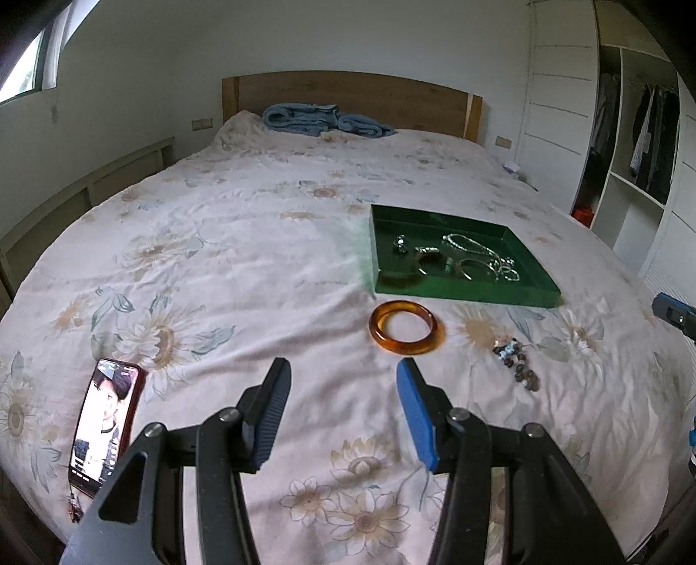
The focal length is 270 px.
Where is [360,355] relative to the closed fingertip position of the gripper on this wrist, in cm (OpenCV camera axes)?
(1.5, 2.6, 12.4)

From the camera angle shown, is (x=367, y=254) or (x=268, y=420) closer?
(x=268, y=420)

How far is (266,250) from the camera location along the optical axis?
0.39 meters

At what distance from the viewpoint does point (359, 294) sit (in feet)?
1.05

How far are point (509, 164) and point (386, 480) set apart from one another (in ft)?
7.41

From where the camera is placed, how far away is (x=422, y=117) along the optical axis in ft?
4.99

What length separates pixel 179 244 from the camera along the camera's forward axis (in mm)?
389

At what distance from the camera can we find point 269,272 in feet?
1.13

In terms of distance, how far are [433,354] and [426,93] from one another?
1924mm

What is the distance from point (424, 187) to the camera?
27.96 inches

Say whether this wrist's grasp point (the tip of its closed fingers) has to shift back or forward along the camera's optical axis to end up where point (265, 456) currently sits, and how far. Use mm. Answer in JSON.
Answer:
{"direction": "back", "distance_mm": 61}

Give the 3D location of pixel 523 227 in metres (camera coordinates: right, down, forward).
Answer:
(0.463, -0.170, 0.568)

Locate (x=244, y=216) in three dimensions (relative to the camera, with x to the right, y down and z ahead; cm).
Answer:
(-19.5, -14.8, 47.8)

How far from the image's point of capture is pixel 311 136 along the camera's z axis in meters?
1.27

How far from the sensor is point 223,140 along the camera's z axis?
1150mm

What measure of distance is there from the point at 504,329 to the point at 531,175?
214.8cm

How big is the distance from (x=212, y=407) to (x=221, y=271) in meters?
0.20

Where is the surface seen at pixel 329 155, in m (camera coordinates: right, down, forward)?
(-0.064, -0.566, 1.003)

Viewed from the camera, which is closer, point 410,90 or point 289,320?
point 289,320

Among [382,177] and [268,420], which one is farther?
[382,177]

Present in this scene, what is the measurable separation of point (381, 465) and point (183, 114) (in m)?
2.27

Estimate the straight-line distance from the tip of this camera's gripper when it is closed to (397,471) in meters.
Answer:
0.12

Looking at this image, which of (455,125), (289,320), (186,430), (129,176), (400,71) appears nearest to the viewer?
(186,430)

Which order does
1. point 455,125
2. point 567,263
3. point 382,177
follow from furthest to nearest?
point 455,125, point 382,177, point 567,263

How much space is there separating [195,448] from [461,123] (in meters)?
2.17

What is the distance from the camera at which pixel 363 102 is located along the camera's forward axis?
1453 millimetres

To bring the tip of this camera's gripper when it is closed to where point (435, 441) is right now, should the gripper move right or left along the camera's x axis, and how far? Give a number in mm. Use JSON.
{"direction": "right", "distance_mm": 27}
